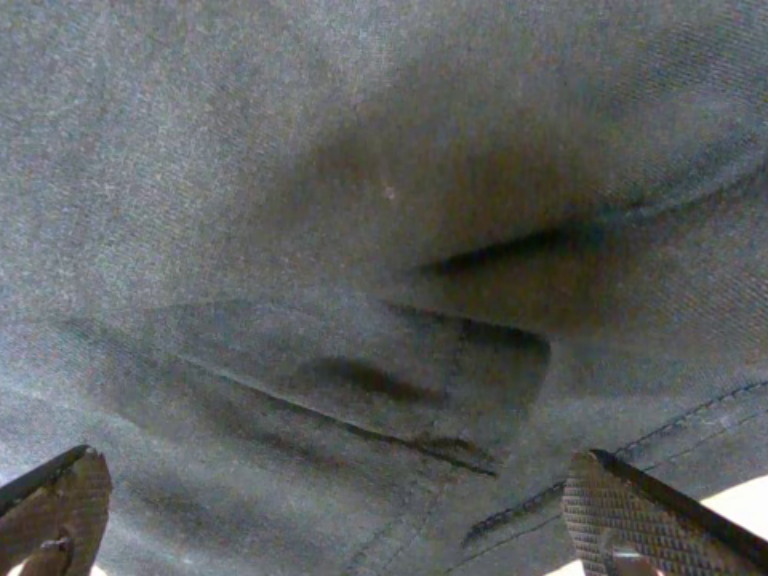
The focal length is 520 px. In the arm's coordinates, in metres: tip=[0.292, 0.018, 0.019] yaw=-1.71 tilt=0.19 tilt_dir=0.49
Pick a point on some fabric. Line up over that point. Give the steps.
Fabric: pixel (402, 330)
Where the gripper would land: (347, 412)
Offset right in the image ≈ 0.011 m
Offset up in the image ≈ 0.020 m
Image right, in the arm's axes = (cos(yaw), sin(yaw)) = (cos(-1.71), sin(-1.71)) = (-0.139, -0.990)
Image up, in the arm's axes = (-sin(yaw), cos(yaw)) = (0.990, -0.139)
Move = offset right × image right + offset up × image up = 0.011 × (-0.139, -0.990) + 0.020 × (0.990, -0.139) = (0.018, -0.014) m
New position = tip + move = (0.292, 0.018) + (0.018, -0.014) = (0.310, 0.004) m
Distance to move = √(0.018² + (-0.014)²) = 0.023 m
Lined up to begin with (within 0.02 m)? 0.023 ≥ 0.02, so no
